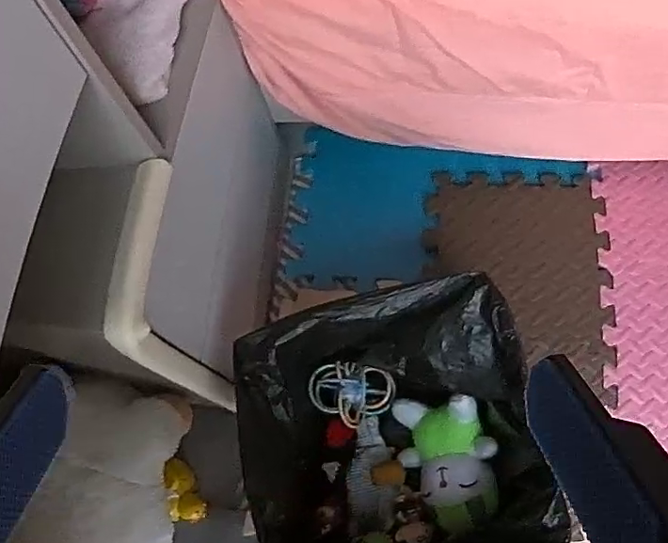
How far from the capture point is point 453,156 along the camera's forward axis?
98.2cm

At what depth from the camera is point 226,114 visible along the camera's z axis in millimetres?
728

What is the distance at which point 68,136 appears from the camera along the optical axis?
0.51 m

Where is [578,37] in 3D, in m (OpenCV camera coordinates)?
(0.322, -0.293, 0.657)

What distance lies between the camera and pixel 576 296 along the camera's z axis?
2.765ft

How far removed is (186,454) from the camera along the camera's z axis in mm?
864

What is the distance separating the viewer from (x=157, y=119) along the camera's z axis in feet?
1.91

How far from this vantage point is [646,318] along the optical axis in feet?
2.65

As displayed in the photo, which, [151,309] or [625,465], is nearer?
[625,465]

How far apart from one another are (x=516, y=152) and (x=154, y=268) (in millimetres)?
607

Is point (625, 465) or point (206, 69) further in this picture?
point (206, 69)

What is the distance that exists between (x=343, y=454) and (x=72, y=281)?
1.447ft

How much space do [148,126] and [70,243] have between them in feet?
0.49

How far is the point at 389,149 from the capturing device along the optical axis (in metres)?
1.01

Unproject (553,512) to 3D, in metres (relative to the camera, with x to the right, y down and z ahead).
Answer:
(0.244, 0.270, 0.570)

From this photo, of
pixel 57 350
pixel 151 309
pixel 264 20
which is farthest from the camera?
pixel 264 20

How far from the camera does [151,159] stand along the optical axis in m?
0.55

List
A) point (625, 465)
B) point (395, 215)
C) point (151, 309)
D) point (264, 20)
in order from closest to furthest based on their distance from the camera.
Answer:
point (625, 465), point (151, 309), point (264, 20), point (395, 215)

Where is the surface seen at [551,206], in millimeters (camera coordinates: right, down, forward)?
(362, -101, 909)

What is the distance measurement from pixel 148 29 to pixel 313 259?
0.48 metres

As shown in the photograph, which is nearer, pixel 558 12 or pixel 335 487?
pixel 558 12

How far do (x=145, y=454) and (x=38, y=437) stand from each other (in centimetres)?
66.5

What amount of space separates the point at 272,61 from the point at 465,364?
0.48 meters
